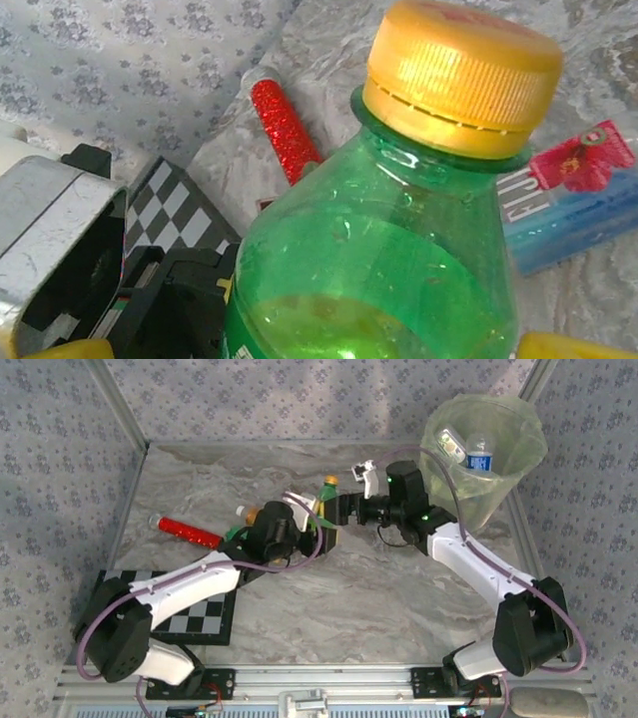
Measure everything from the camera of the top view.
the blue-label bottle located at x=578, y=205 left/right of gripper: Right
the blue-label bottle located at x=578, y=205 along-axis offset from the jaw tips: 15.1 centimetres
